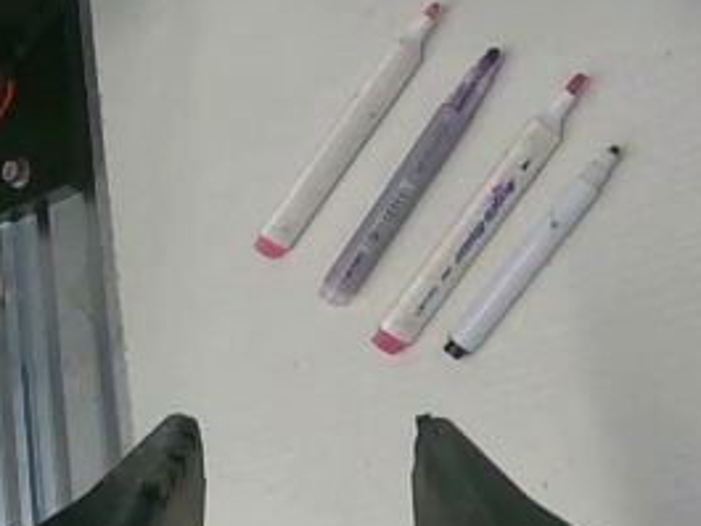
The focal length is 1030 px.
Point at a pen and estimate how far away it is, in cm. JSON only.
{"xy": [530, 257], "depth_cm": 33.3}
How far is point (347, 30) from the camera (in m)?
0.39
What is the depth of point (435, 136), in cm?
35.5
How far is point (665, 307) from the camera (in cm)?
31.2
